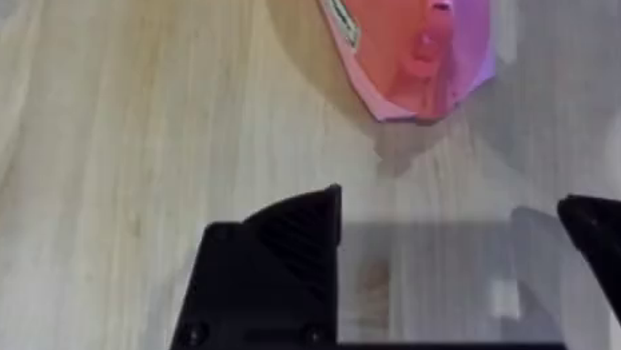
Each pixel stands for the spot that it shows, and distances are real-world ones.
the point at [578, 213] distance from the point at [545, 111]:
11.2 centimetres.
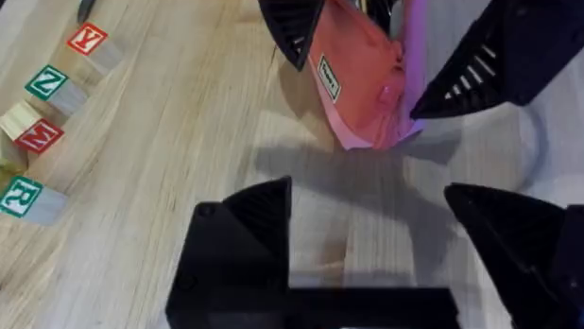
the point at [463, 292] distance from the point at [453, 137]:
12.7 centimetres.
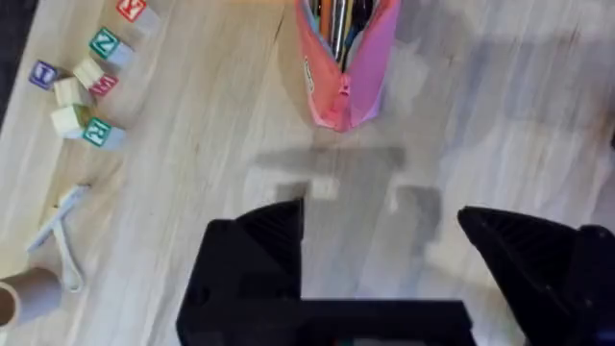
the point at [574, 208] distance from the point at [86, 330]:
61.0 centimetres.
